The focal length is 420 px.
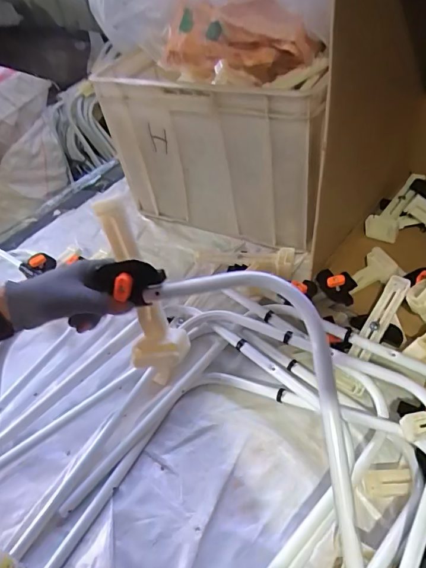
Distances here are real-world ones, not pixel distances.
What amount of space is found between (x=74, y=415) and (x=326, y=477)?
380mm

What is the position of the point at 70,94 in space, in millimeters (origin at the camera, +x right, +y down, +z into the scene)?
(-510, -677, 1499)

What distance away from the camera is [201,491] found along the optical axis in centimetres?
57.6

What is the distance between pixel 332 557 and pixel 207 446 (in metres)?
0.212

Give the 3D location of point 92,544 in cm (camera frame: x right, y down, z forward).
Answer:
(-15.4, 33.3, 53.6)

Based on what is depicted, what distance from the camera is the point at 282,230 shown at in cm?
88.0

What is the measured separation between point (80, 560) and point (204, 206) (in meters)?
0.685

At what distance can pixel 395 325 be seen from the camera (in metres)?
0.682

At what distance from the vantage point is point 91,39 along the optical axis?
5.261 ft

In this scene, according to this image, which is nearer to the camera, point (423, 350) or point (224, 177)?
point (423, 350)

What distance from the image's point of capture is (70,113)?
150.0 cm

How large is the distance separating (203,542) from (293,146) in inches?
25.27

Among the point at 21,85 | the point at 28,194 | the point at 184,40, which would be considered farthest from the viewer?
the point at 28,194

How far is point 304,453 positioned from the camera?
0.601m

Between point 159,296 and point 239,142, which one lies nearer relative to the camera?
point 159,296

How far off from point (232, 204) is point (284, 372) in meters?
0.411

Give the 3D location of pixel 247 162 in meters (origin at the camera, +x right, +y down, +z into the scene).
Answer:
(0.066, -0.237, 0.815)

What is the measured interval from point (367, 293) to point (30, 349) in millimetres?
648

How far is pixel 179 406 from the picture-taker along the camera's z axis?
2.202 ft

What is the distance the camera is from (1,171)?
1.483m

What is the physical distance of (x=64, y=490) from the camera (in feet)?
1.912

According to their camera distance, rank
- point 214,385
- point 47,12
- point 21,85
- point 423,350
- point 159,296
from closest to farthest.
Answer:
point 159,296 < point 423,350 < point 214,385 < point 21,85 < point 47,12
